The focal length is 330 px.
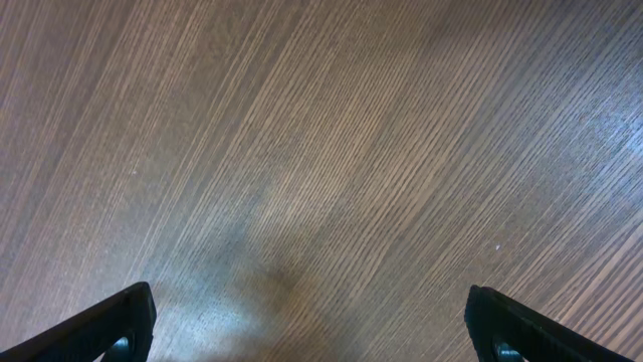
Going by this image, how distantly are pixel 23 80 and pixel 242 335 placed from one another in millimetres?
282

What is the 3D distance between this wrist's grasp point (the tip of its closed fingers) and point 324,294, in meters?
0.162

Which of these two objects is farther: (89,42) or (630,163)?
(89,42)

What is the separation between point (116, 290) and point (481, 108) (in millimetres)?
326

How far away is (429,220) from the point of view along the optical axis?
0.226 metres

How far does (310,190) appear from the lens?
239 millimetres

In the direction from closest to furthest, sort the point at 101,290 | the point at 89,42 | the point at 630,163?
the point at 630,163, the point at 89,42, the point at 101,290

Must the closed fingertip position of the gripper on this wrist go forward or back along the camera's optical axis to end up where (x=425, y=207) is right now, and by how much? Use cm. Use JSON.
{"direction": "forward", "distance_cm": 13.1}

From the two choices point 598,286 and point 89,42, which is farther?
point 89,42

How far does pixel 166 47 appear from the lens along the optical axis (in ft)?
0.807

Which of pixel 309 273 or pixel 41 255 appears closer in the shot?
pixel 309 273

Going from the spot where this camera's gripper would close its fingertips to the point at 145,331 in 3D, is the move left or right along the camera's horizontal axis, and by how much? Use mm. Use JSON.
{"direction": "left", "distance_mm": 48}

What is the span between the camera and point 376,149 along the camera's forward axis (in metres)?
0.227

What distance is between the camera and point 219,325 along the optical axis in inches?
10.58

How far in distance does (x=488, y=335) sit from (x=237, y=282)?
0.211 m

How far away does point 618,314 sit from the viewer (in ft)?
0.696

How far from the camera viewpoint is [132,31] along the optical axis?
24.9 centimetres

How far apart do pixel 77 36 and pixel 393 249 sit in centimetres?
29.7

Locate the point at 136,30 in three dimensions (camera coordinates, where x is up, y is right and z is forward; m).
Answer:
(0.115, -0.140, 0.249)

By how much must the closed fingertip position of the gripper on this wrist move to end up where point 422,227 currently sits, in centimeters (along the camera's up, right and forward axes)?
(0.1, 7.3, 13.3)

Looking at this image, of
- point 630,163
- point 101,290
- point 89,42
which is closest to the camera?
point 630,163

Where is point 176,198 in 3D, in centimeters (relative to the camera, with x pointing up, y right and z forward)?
(-1.5, -11.4, 26.1)

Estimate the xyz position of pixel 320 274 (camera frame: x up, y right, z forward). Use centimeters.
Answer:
(-7.1, 0.2, 24.6)

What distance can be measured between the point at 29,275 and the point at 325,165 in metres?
0.297

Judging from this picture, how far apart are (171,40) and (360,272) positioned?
0.734 ft

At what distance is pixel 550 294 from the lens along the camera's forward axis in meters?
0.218

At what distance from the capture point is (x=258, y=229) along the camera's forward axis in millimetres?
251
